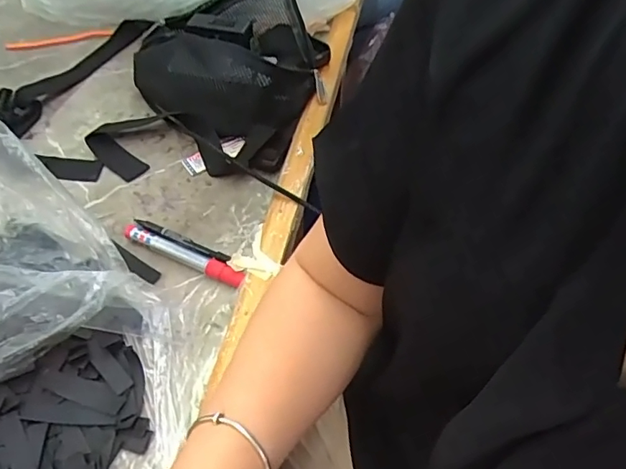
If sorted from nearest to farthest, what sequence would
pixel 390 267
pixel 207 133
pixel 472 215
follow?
1. pixel 472 215
2. pixel 390 267
3. pixel 207 133

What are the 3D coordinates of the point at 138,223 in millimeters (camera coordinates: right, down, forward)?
(-179, -11, 530)

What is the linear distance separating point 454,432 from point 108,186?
45.0cm

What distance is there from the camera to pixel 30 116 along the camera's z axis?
0.624 meters

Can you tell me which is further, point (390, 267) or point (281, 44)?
point (281, 44)

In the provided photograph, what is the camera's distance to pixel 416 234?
27.1 centimetres

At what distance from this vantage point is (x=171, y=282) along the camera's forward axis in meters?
0.495

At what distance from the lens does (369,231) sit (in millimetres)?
314

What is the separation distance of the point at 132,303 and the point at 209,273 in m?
0.075

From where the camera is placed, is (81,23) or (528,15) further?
(81,23)

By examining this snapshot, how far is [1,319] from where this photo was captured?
43.0cm

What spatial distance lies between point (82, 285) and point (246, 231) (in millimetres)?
164

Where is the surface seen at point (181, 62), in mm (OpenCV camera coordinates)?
(-155, -204, 613)

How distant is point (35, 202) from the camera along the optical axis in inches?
19.48

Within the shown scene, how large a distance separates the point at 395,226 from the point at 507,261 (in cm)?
7.8

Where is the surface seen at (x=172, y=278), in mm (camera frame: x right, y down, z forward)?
(-135, 42, 497)

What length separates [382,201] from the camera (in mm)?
287

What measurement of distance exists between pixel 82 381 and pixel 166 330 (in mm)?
76

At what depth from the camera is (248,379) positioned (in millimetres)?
336

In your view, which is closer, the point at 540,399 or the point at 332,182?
the point at 540,399

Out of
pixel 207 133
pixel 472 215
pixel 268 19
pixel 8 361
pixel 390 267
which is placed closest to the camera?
pixel 472 215

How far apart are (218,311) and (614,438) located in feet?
1.122

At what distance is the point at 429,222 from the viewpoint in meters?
0.255
